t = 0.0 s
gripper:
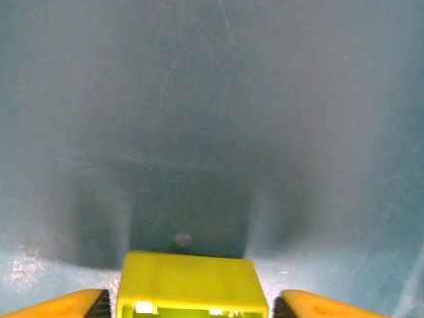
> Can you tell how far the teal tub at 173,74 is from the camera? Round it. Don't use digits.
Nine centimetres
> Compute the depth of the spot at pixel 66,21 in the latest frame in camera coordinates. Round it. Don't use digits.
Eight centimetres
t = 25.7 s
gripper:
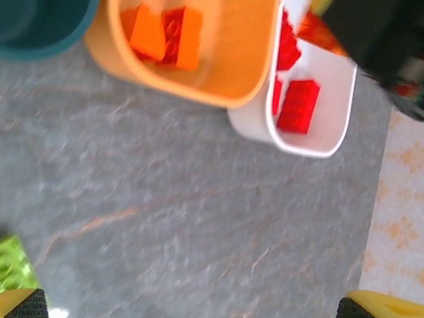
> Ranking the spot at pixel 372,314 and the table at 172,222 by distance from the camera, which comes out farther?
The table at 172,222
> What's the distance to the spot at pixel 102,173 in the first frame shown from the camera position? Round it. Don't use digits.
Nine centimetres
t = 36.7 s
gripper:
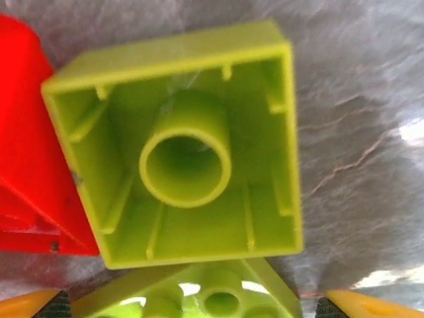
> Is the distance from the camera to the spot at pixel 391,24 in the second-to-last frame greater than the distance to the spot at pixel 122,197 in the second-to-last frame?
Nope
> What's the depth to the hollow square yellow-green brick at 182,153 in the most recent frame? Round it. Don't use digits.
Seven centimetres
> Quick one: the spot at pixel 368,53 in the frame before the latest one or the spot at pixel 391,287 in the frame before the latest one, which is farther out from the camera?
The spot at pixel 391,287 in the frame before the latest one
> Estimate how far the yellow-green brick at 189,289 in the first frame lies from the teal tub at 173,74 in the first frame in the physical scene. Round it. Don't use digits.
Five centimetres
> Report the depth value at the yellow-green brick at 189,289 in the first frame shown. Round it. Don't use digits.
Eight centimetres
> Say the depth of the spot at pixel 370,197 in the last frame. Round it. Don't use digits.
Eight centimetres
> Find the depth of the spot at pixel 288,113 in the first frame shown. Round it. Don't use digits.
Nine centimetres
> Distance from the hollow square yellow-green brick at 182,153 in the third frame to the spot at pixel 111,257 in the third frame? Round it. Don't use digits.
Two centimetres
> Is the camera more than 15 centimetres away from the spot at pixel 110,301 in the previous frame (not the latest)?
Yep
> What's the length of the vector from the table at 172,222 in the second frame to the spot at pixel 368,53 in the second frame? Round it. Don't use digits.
Twenty-five centimetres
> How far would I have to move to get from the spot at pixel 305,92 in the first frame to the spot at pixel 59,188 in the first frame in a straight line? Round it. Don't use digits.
Six centimetres
